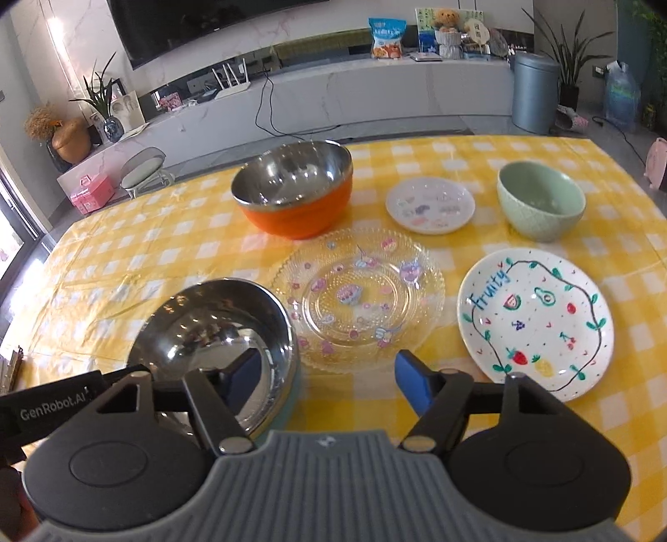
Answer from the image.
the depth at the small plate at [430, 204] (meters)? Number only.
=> 0.327
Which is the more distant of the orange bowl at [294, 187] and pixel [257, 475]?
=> orange bowl at [294, 187]
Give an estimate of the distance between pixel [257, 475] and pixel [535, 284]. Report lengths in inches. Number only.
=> 10.6
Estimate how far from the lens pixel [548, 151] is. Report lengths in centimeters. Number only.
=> 36.9
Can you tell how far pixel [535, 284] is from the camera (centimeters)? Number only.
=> 23.0
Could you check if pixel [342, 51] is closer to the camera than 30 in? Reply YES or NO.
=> NO
